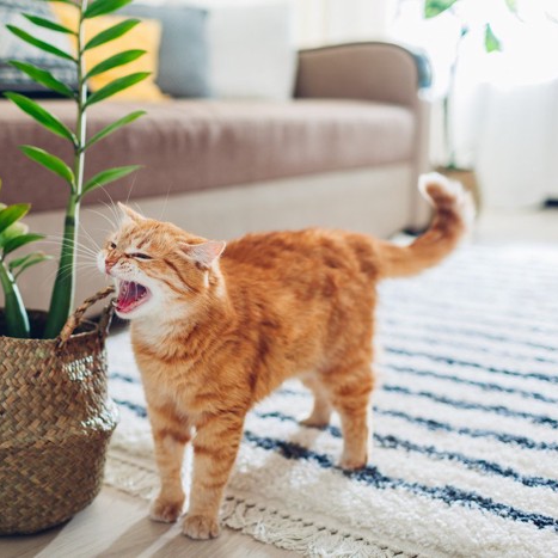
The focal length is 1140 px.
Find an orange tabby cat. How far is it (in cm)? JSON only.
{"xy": [257, 332], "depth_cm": 146.4}
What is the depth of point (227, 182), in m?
2.39
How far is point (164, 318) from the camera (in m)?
1.42
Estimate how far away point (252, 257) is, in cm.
155.0
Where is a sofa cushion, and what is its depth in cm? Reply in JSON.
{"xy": [158, 142], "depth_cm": 213.4}
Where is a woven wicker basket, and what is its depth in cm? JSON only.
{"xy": [8, 417], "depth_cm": 135.3}
